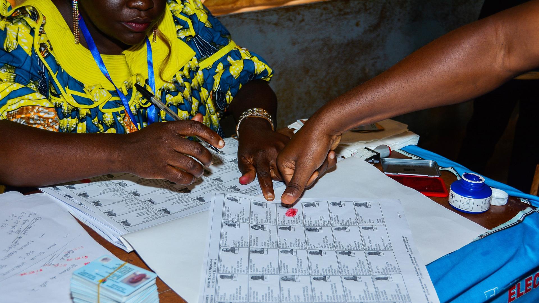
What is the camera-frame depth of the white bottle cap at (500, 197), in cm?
97.7
